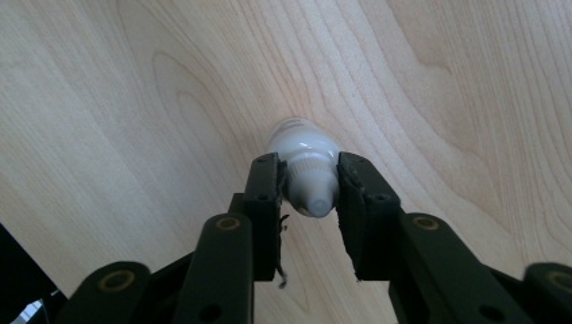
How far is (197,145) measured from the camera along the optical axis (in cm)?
15.6

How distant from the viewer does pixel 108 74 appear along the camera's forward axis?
145mm

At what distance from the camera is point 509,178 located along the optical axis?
0.554ft

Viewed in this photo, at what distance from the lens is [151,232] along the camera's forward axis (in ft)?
0.548

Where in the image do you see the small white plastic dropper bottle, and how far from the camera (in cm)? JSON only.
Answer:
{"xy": [306, 151], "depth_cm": 10.9}

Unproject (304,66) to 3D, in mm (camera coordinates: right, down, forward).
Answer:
(9, -48, 148)

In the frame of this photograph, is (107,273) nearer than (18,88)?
Yes

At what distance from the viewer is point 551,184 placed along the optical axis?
0.171 meters

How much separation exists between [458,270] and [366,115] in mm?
111

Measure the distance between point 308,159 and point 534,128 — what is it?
0.476 feet

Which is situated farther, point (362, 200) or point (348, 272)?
point (348, 272)

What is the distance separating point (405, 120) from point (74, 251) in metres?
0.200

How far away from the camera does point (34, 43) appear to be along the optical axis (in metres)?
0.140

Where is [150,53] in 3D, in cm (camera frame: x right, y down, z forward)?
(-6.6, -5.3, 14.3)

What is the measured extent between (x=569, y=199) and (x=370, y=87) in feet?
0.466

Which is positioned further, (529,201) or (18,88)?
(529,201)

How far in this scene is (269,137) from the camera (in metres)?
0.156

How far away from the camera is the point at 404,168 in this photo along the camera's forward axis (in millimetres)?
164
